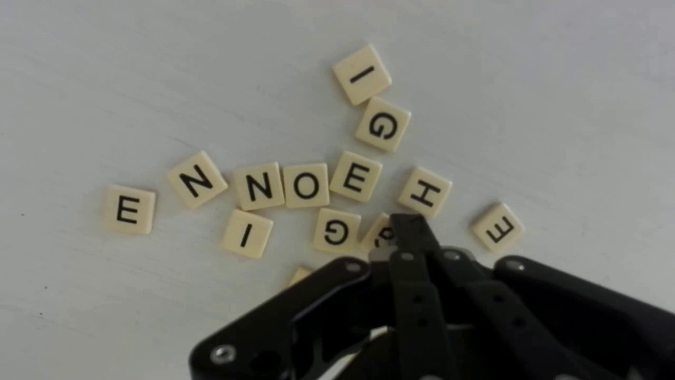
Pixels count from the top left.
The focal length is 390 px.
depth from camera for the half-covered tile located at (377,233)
Estimated at 174 mm.
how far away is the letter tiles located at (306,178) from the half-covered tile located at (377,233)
roughly 41 mm
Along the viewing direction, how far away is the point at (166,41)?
Approximately 151 mm.
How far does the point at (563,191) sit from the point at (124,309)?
Roughly 207 mm in a straight line.
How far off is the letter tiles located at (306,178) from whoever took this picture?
164 mm or so.
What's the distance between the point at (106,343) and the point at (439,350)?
It's about 167 mm.
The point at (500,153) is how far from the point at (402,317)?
It comes to 109 mm.
